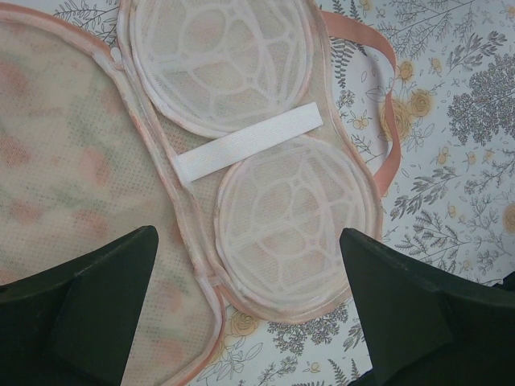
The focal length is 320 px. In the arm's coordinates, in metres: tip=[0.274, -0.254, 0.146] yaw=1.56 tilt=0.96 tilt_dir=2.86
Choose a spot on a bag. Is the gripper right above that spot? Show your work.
Bag: pixel (222, 137)
Where the gripper would land: (202, 222)
Error right in the image ≈ 0.013 m
Error up in the image ≈ 0.067 m
Image right, in the arm's axes = (cos(yaw), sin(yaw)) = (cos(1.56), sin(1.56)) = (0.011, 1.000)
Image up, in the arm's axes = (-sin(yaw), cos(yaw)) = (-1.000, 0.011)
Move = error right × image right + error up × image up = 0.013 × (0.011, 1.000) + 0.067 × (-1.000, 0.011) = (-0.067, 0.014) m
Goal = tip + move = (0.274, -0.254) + (-0.067, 0.014) = (0.207, -0.240) m
Distance to move = √((-0.067)² + 0.014²) = 0.068 m
Lined up (within 0.02 m)? 0.068 ≥ 0.02, so no
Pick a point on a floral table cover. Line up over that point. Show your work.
Floral table cover: pixel (449, 200)
Where the gripper would land: (202, 222)
Error right in the image ≈ 0.286 m
Error up in the image ≈ 0.020 m
Image right, in the arm's axes = (cos(yaw), sin(yaw)) = (cos(1.56), sin(1.56)) = (0.011, 1.000)
Image up, in the arm's axes = (-sin(yaw), cos(yaw)) = (-1.000, 0.011)
Move = error right × image right + error up × image up = 0.286 × (0.011, 1.000) + 0.020 × (-1.000, 0.011) = (-0.017, 0.286) m
Goal = tip + move = (0.274, -0.254) + (-0.017, 0.286) = (0.257, 0.032) m
Distance to move = √((-0.017)² + 0.286²) = 0.287 m
Lined up before moving (within 0.02 m)? 0.287 ≥ 0.02, so no
